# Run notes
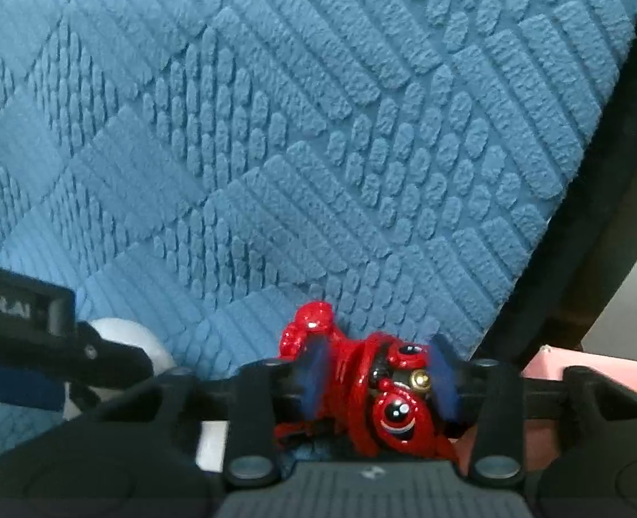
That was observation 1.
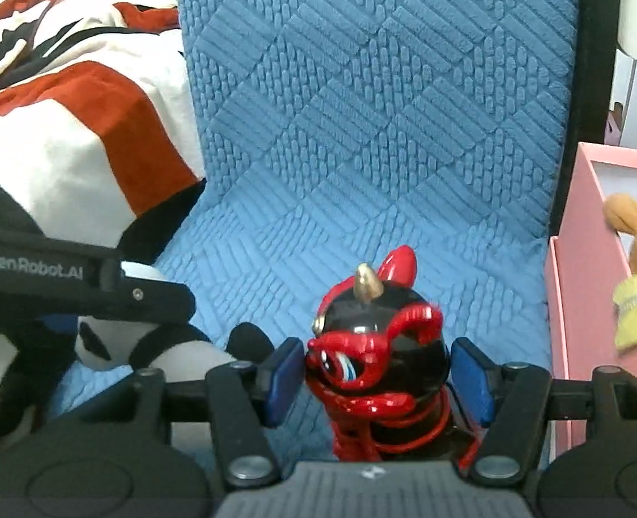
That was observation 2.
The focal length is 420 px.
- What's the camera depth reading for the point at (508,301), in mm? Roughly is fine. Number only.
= 290
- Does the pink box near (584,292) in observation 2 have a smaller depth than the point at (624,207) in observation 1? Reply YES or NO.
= NO
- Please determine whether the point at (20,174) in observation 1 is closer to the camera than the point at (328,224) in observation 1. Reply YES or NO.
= NO
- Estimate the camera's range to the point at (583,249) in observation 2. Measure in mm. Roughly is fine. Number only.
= 213
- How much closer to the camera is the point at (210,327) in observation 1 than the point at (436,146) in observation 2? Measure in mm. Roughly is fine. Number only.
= 97
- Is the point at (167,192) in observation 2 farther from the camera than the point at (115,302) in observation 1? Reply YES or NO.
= YES
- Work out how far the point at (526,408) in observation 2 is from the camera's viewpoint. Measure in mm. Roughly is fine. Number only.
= 72
